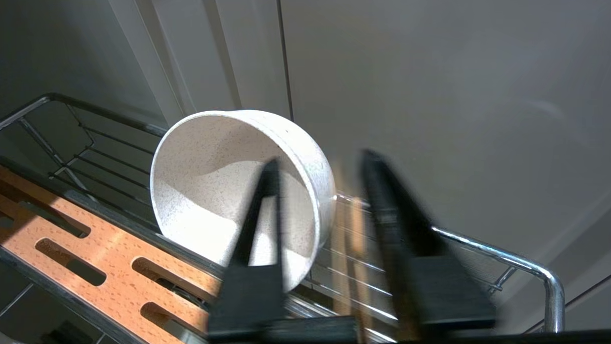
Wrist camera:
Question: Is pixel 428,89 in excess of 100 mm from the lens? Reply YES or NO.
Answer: YES

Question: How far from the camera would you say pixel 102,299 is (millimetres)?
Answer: Estimated at 171 mm.

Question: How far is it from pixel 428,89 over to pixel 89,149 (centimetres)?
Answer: About 35.1 cm, straight-line.

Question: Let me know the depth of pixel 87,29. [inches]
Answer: That's 10.3 in.

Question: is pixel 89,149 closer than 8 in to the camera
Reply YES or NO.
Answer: NO

